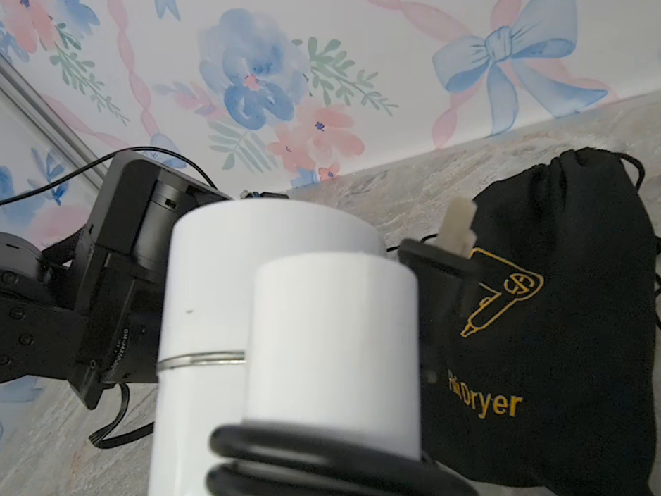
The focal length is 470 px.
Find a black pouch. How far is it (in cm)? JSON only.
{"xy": [538, 401], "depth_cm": 27.7}
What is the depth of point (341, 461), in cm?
7.0
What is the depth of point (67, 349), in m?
0.244
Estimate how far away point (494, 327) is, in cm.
31.8
